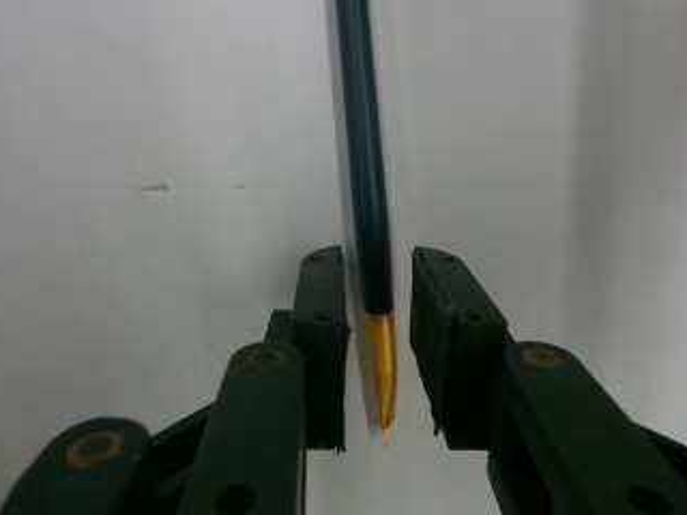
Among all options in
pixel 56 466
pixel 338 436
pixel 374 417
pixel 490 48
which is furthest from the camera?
pixel 374 417

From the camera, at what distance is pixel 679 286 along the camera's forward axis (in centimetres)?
13.0

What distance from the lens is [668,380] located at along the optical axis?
140 mm

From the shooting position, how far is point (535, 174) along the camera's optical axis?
4.51 inches

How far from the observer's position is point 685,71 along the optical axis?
0.110 metres

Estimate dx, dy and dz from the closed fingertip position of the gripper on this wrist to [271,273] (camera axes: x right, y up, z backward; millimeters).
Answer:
(-25, 2, -3)

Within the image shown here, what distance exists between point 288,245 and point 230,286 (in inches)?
0.70

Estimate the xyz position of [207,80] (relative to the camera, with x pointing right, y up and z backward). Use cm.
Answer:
(-2.9, 3.8, -9.9)

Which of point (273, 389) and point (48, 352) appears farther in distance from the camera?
point (48, 352)

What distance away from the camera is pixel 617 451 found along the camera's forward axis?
0.052 m

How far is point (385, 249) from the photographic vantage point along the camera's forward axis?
11.1 centimetres

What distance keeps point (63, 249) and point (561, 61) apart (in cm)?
12.3

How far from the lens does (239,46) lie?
0.321 ft

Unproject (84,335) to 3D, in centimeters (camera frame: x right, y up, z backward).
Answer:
(-6.4, -1.9, -11.5)

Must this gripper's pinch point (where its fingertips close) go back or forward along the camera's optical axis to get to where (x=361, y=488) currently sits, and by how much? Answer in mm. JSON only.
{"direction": "forward", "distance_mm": 28}

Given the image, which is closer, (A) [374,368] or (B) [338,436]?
(B) [338,436]

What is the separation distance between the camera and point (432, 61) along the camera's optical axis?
10.3 centimetres

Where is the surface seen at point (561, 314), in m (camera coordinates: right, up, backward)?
(0.060, -0.016, -0.128)

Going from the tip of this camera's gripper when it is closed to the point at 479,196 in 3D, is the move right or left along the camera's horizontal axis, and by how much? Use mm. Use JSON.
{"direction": "right", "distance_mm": 26}

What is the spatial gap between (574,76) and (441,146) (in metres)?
0.034

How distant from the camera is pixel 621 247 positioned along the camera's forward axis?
4.87 inches

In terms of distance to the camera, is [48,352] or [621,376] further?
[621,376]

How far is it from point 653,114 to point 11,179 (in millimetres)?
150

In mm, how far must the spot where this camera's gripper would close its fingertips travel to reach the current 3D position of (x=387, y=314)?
8

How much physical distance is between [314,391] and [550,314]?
82 mm

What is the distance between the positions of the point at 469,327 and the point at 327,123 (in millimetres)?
57

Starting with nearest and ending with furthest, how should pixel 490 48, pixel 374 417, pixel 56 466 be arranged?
pixel 56 466 → pixel 490 48 → pixel 374 417
